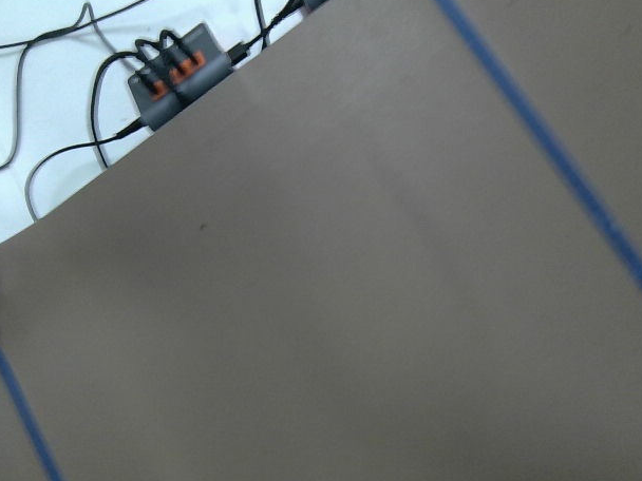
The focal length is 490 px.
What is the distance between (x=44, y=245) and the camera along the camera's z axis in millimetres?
364

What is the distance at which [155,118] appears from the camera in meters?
0.42

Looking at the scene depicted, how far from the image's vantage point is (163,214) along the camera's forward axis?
349 mm

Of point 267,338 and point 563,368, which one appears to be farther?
point 267,338

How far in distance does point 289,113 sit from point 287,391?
18.8cm

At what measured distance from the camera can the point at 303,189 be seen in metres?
0.33

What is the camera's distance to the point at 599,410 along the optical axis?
0.940ft

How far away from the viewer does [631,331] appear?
0.939ft

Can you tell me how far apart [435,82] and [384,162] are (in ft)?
0.20

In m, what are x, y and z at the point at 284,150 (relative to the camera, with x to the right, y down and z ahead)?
(-0.025, -0.062, 0.336)

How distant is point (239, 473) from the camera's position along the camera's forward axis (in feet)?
1.06

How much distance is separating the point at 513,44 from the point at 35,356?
39.7cm

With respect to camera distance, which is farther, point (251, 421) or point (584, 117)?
point (251, 421)

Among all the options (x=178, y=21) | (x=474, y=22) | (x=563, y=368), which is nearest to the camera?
(x=563, y=368)

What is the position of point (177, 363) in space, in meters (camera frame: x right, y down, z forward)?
(-0.099, 0.085, 0.338)

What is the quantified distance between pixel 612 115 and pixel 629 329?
0.424 ft

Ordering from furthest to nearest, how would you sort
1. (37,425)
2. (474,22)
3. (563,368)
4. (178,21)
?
(178,21)
(37,425)
(474,22)
(563,368)

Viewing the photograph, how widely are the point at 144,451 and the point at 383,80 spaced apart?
11.89 inches

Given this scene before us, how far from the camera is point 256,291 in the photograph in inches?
13.05

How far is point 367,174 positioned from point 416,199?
3.6 cm

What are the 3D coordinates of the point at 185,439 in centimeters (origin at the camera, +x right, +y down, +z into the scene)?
(-9.2, 13.5, 33.2)

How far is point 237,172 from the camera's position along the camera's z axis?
34.1cm

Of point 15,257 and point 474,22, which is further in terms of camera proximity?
point 15,257
